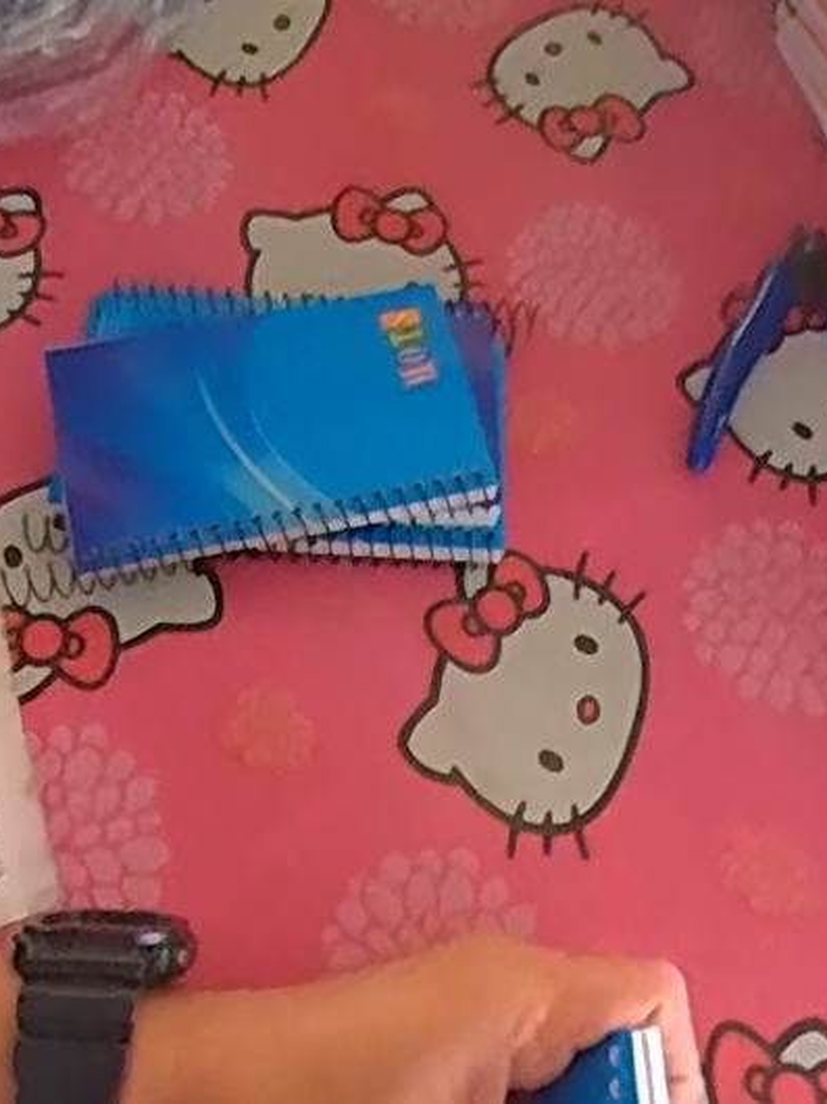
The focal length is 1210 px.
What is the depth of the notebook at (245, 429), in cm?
38.6
